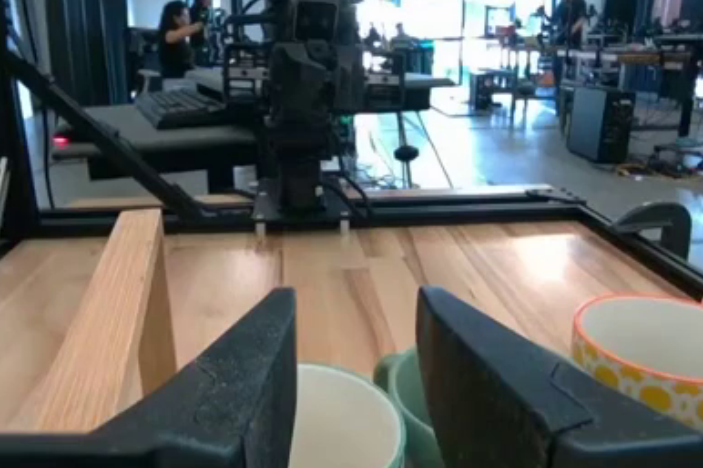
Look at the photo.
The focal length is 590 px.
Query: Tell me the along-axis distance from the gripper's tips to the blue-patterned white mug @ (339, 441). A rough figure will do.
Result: Around 7 cm forward.
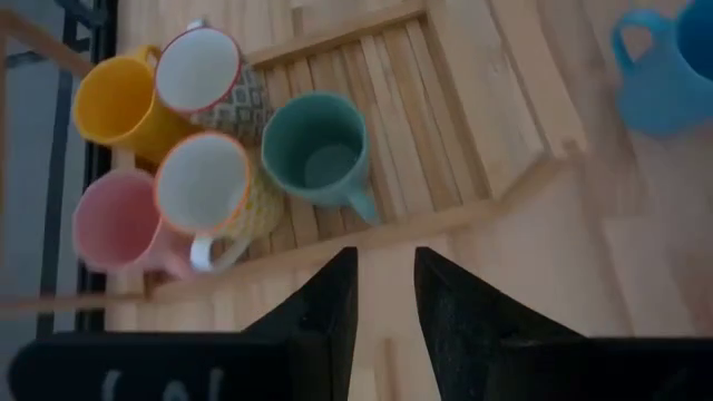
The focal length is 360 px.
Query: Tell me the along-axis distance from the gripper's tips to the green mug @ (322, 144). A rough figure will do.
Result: Around 28 cm forward.
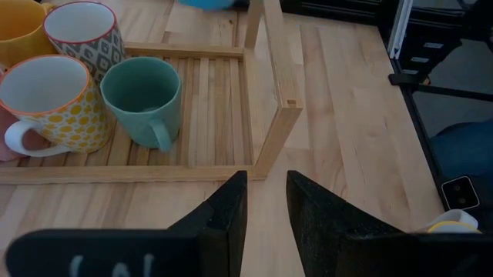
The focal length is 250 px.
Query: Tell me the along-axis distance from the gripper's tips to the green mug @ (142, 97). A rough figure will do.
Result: Around 26 cm forward.
